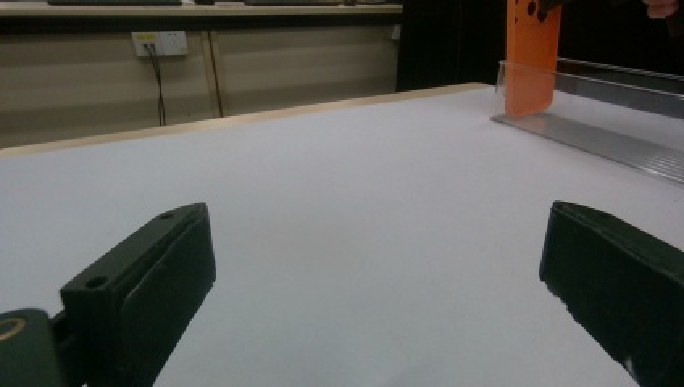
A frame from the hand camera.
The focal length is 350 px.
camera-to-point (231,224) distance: 24.9cm.
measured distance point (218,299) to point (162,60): 133.8cm.
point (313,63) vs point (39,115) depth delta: 46.7cm.
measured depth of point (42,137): 117.2cm.
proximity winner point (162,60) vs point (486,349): Point (486,349).
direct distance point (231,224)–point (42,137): 133.0cm.
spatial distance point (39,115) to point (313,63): 103.9cm.
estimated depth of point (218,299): 19.1cm.
